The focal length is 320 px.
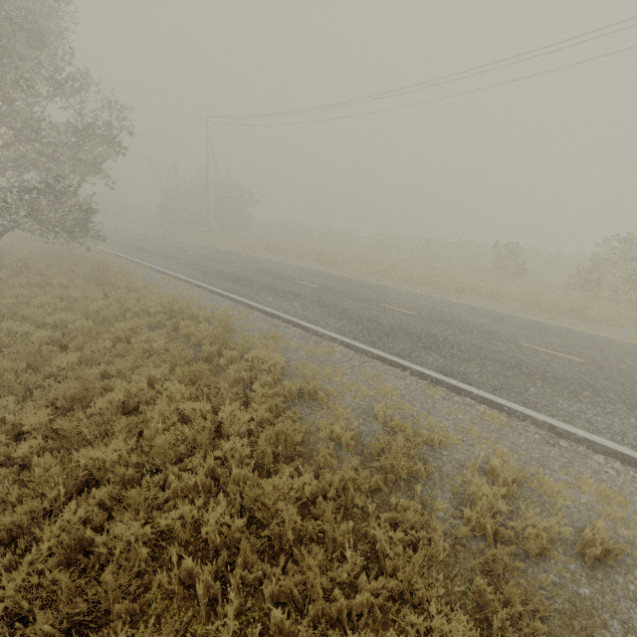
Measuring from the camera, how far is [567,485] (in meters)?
4.99

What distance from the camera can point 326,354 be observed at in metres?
8.91

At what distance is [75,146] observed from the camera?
13.9 metres

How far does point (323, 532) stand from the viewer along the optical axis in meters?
4.31

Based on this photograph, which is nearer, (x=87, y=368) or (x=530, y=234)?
(x=87, y=368)

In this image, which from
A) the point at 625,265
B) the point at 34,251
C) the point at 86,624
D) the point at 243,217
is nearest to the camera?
the point at 86,624

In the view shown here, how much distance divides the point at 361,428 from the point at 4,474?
572 centimetres

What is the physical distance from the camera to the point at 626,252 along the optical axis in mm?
14938

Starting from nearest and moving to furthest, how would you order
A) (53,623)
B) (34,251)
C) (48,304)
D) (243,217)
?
(53,623), (48,304), (34,251), (243,217)

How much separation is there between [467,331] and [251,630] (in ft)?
30.8

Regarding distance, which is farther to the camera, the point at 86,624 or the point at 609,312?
the point at 609,312

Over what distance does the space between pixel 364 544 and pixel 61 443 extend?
4.91 metres

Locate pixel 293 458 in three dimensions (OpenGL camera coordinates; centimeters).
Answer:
(-44, -241, -550)

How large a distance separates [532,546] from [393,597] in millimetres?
1839

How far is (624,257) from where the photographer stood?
49.7 feet

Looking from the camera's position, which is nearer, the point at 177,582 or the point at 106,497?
the point at 177,582

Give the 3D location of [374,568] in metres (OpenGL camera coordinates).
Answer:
(0.65, -2.91, -3.70)

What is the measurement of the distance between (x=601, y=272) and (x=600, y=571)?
16.5 meters

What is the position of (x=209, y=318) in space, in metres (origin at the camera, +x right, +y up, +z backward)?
(-3.67, 0.02, -10.73)

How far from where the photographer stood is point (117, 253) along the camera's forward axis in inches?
843

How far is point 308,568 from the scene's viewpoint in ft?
11.8

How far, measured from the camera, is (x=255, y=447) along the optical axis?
507 centimetres

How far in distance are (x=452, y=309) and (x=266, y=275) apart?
364 inches
